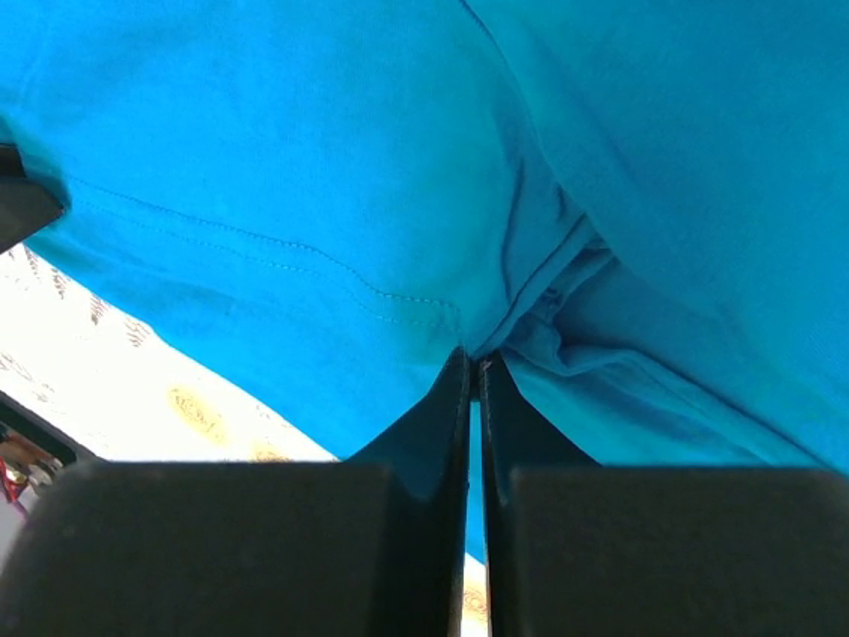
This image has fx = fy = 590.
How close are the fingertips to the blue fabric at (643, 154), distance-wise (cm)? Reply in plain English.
approx 6.5 cm

